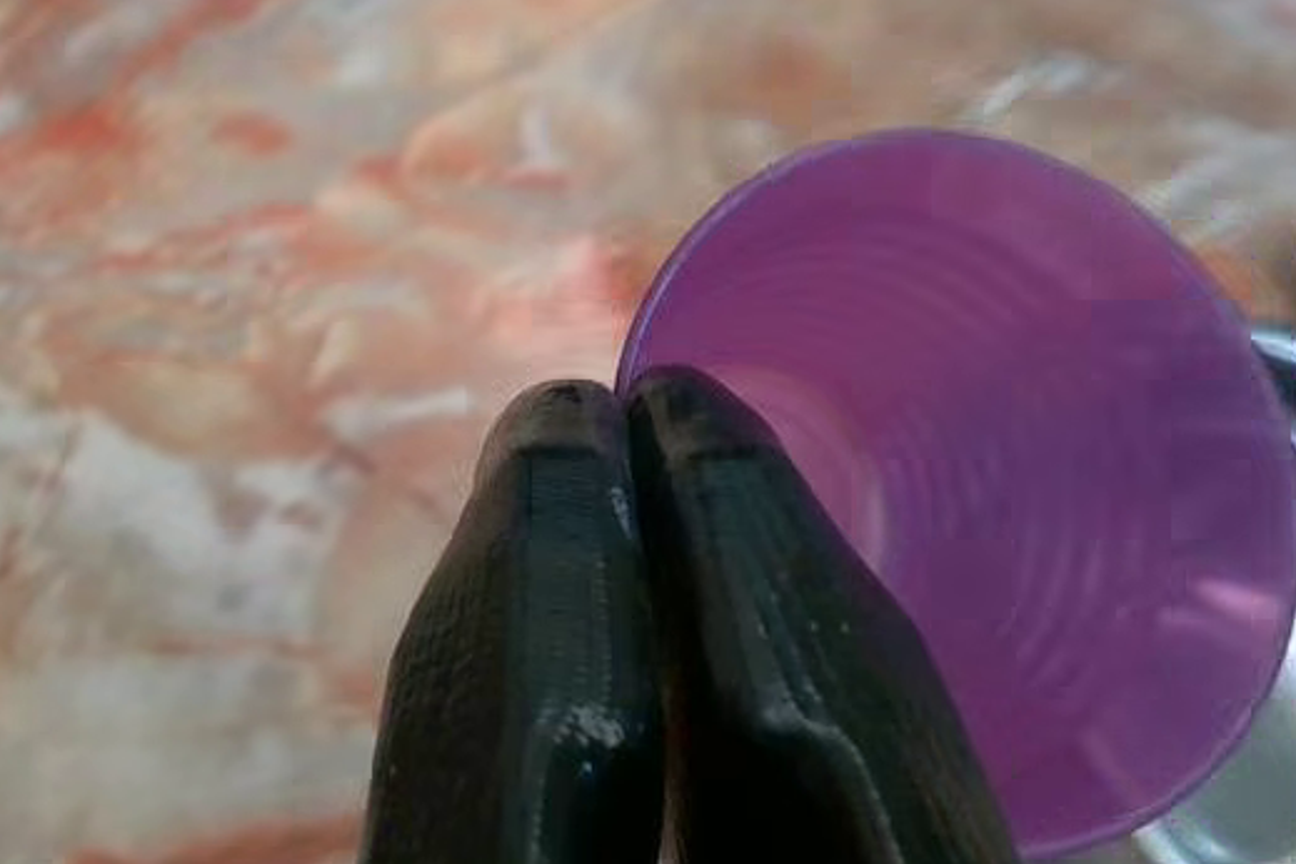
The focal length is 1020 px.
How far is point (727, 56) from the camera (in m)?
0.375
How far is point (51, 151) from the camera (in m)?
0.319
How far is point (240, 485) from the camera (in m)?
0.251
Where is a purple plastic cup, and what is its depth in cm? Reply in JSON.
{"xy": [1027, 408], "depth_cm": 14.8}
